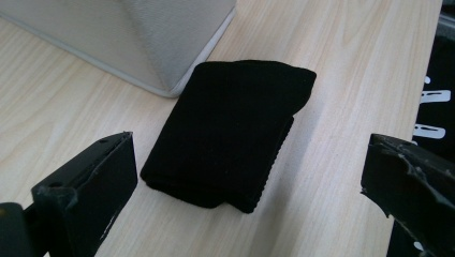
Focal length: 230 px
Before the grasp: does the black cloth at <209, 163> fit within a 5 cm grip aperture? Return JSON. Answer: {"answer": false}
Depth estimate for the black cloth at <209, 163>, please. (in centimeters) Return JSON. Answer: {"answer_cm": 14.4}
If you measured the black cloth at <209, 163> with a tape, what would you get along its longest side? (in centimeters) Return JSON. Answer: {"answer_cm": 11.0}
